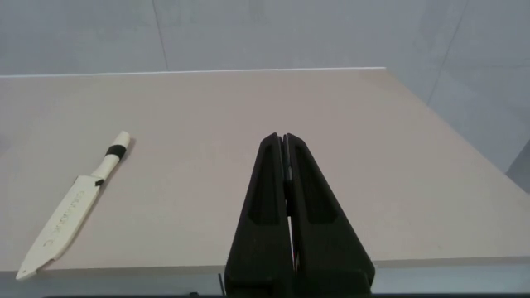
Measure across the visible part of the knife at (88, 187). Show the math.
Actual span ≈ 24.7 cm
Edges: (29, 276), (126, 132)
Apparent span = √((126 - 29)² + (276 - 132)²) = 174 px
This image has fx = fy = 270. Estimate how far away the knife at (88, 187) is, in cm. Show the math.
Depth = focal length · actual span / apparent span = 270 · 24.7 / 174 = 38.3 cm
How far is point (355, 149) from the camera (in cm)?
47.4
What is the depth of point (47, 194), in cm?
40.3
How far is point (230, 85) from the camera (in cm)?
64.2
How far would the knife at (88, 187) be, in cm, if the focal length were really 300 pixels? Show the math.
Depth = focal length · actual span / apparent span = 300 · 24.7 / 174 = 42.6 cm
